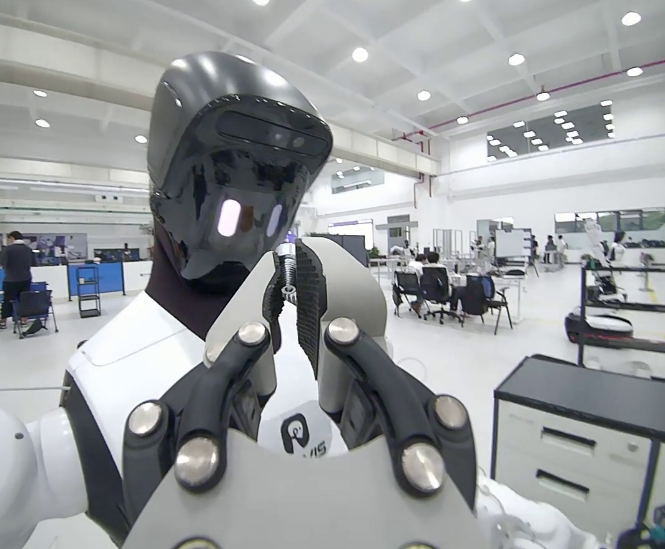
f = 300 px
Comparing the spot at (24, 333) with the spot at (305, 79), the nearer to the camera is the spot at (24, 333).
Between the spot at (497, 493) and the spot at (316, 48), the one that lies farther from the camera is the spot at (316, 48).
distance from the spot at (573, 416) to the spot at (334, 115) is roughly 6.74 m
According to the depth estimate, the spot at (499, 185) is 7.08 m from the camera.
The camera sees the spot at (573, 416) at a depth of 0.77 m.
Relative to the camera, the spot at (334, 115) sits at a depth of 6.31 m.
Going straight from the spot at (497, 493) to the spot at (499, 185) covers 7.94 m.
